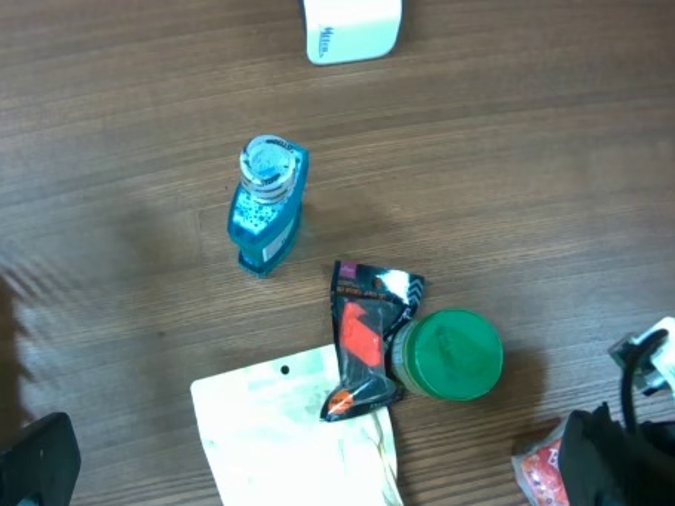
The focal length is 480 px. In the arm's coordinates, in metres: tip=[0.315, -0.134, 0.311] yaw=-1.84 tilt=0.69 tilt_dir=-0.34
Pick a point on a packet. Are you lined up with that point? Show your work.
Packet: pixel (374, 291)
Going straight down, the gripper lands at: (295, 396)
Error right in the image ~ 0.067 m
Error up in the image ~ 0.089 m
Image right, in the arm's axes = (cos(yaw), sin(yaw)) = (cos(-1.84), sin(-1.84)) = (-0.266, -0.964)
Image up, in the arm's axes = (-sin(yaw), cos(yaw)) = (0.964, -0.266)
Move = error right * image right + error up * image up = 0.067 * (-0.266, -0.964) + 0.089 * (0.964, -0.266) = (0.068, -0.088) m
Goal = tip + move = (0.315, -0.134) + (0.068, -0.088) = (0.383, -0.222) m
Length of the move = sqrt(0.068**2 + (-0.088)**2) = 0.111 m
Lined up (within 0.02 m)? 0.111 >= 0.02, so no
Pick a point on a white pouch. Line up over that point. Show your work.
White pouch: pixel (301, 468)
Going straight down, the gripper lands at: (295, 396)
Error right in the image ~ 0.006 m
Error up in the image ~ -0.053 m
Image right, in the arm's axes = (cos(yaw), sin(yaw)) = (cos(-1.84), sin(-1.84)) = (-0.266, -0.964)
Image up, in the arm's axes = (-sin(yaw), cos(yaw)) = (0.964, -0.266)
Move = error right * image right + error up * image up = 0.006 * (-0.266, -0.964) + (-0.053) * (0.964, -0.266) = (-0.053, 0.008) m
Goal = tip + move = (0.315, -0.134) + (-0.053, 0.008) = (0.262, -0.126) m
Length of the move = sqrt((-0.053)**2 + 0.008**2) = 0.054 m
Lined up before moving (within 0.02 m)? 0.054 >= 0.02, so no
